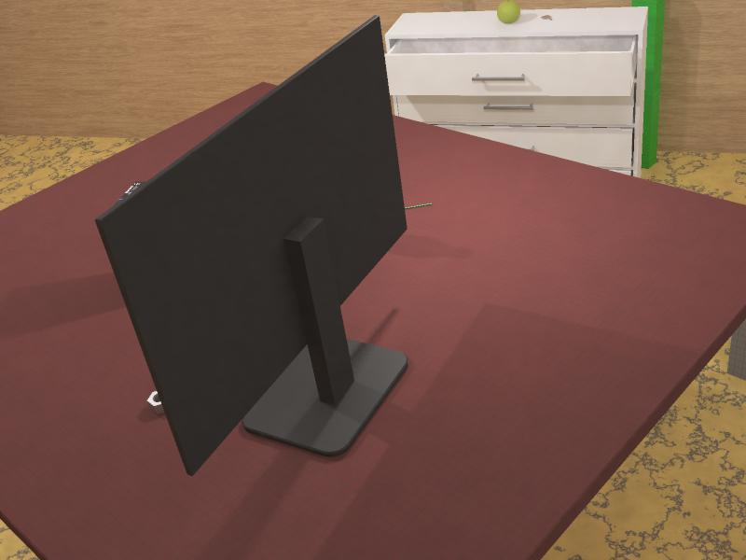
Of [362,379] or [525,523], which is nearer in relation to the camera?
[525,523]

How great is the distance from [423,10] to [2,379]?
101.71 inches

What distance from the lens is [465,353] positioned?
128.7 cm

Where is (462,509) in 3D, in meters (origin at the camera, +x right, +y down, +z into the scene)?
(0.108, 0.274, 1.051)

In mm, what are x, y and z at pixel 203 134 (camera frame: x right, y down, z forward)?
(-399, -342, 2067)

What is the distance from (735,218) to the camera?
148.1 centimetres

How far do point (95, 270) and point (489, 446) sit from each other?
2.820ft

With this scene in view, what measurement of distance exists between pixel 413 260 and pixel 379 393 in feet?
1.13

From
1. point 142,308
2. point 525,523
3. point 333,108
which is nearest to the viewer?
point 142,308

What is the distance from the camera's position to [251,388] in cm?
107.5

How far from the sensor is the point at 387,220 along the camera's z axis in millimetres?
1317

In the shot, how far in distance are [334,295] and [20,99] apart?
3.85m

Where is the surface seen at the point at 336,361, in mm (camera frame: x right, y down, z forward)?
(-50, 111, 1197)

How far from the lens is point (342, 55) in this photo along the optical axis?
3.694 feet

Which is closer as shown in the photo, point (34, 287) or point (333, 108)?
point (333, 108)

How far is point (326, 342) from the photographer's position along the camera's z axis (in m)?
1.17

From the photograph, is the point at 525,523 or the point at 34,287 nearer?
the point at 525,523

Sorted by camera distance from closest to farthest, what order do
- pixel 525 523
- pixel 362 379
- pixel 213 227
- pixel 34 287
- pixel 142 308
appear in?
pixel 142 308
pixel 213 227
pixel 525 523
pixel 362 379
pixel 34 287

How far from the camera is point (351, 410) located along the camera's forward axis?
1205 mm

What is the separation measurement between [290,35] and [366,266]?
2709mm

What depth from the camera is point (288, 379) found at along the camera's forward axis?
1277 mm

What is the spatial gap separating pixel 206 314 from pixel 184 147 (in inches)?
44.57

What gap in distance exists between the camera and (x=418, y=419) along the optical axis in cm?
118.7
